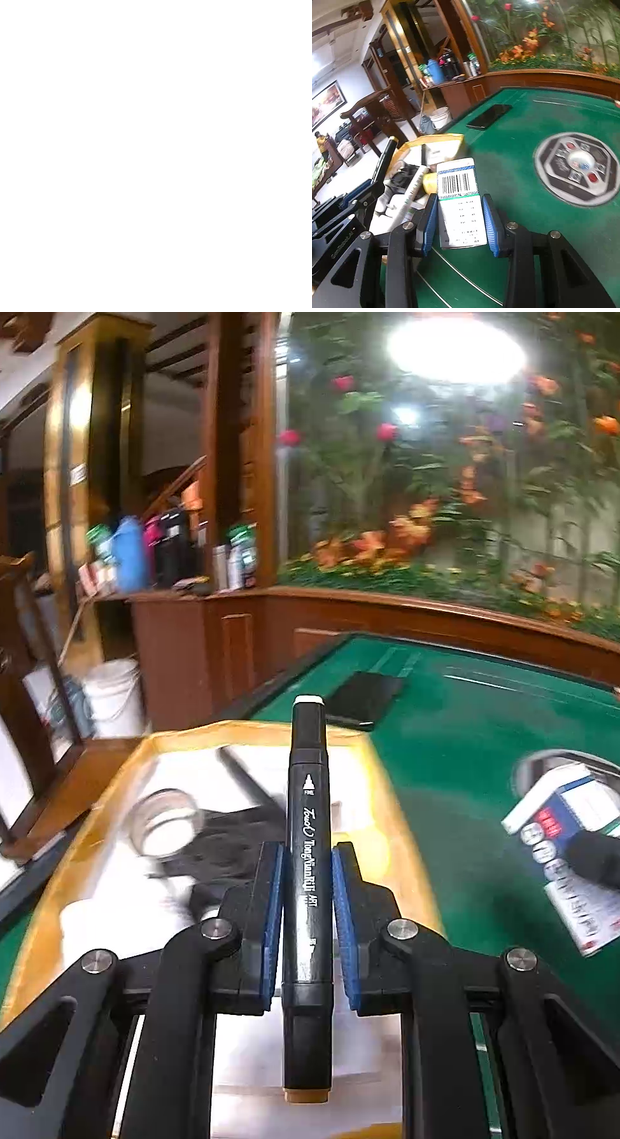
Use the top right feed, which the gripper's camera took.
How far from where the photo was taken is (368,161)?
254.6 cm

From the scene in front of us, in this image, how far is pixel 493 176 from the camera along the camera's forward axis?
0.858 feet

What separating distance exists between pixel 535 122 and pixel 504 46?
47.35 inches

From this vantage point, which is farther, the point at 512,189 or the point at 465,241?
the point at 512,189

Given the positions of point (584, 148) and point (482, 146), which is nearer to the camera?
point (584, 148)

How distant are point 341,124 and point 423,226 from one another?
487.2 centimetres

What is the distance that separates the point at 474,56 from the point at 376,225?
1.657 metres

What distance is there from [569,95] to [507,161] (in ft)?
1.448

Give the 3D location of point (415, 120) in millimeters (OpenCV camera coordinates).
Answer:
(-1180, -792, 3201)

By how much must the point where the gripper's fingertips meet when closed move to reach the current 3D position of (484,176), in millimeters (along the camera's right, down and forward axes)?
(39, 1, 141)

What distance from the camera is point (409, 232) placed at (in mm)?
66

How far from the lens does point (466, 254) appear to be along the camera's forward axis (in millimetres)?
162

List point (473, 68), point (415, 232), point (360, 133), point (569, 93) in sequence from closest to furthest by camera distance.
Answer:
point (415, 232) < point (569, 93) < point (360, 133) < point (473, 68)

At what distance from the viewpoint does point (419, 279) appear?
5.54 inches

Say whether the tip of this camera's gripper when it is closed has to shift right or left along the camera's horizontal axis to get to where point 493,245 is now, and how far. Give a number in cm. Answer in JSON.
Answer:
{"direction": "right", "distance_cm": 1.9}

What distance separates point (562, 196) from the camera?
0.181 m

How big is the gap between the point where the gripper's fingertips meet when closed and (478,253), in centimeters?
9.8

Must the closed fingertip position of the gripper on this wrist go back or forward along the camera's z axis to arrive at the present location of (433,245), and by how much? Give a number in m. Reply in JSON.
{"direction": "forward", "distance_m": 0.055}

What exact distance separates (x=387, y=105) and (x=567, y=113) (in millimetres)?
4472

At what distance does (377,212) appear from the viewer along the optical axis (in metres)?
0.230

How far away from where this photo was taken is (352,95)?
3.366m

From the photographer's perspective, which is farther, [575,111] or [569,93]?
[569,93]

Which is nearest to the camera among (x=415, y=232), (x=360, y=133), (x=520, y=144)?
(x=415, y=232)

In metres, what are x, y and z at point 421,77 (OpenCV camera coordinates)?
(-0.659, -1.156, 1.894)

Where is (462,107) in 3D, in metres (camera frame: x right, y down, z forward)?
(-0.041, -0.551, 1.693)

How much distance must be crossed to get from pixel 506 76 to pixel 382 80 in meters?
3.998

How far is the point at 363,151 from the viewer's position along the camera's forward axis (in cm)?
300.7
